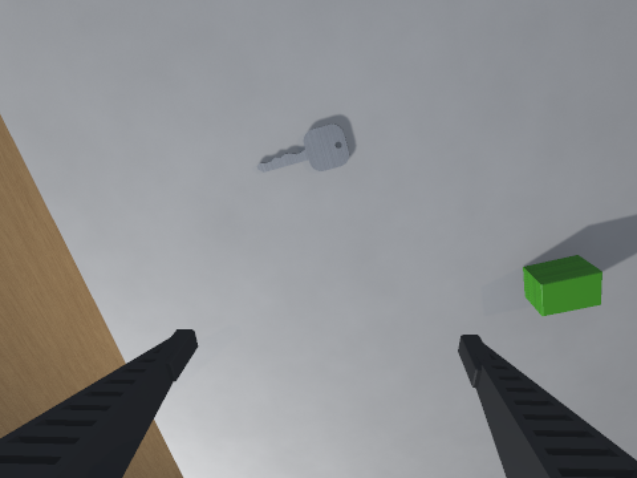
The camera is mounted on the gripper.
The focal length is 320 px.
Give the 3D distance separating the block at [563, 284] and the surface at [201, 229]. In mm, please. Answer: Approx. 250 millimeters.
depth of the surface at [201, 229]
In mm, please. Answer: Approx. 235 millimeters.
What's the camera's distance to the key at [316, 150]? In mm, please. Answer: Approx. 200 millimeters.
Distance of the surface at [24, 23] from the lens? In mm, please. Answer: Approx. 196 millimeters.
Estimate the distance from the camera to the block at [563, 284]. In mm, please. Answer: Approx. 193 millimeters.
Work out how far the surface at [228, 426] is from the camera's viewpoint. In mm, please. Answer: Approx. 317 millimeters.
